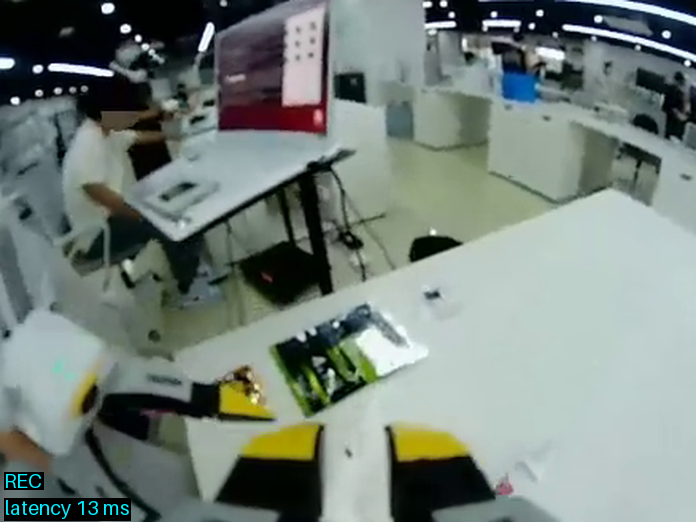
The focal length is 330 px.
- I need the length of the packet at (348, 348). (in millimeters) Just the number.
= 151
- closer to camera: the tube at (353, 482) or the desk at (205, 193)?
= tube
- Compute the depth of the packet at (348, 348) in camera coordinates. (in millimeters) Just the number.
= 391
